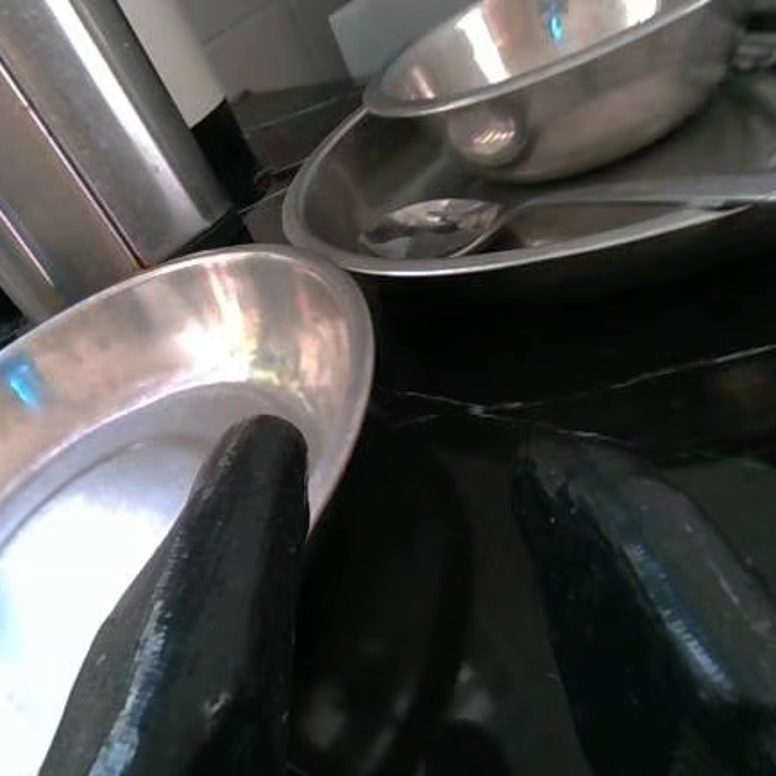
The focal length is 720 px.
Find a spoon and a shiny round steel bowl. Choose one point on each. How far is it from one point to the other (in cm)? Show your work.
Spoon: pixel (431, 227), depth ≈ 21.7 cm
Shiny round steel bowl: pixel (544, 90), depth ≈ 18.5 cm
Offset across the image ≈ 3.6 cm
Depth offset = 21.7 − 18.5 = 3.2 cm
Straight-line distance = √(offset across the image² + depth offset²) = √(3.6² + 3.2²) = 4.8 cm
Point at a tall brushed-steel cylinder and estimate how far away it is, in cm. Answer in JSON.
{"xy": [31, 108], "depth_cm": 27.2}
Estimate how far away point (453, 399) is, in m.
0.17
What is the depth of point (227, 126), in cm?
42.9
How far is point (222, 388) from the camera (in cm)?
21.5
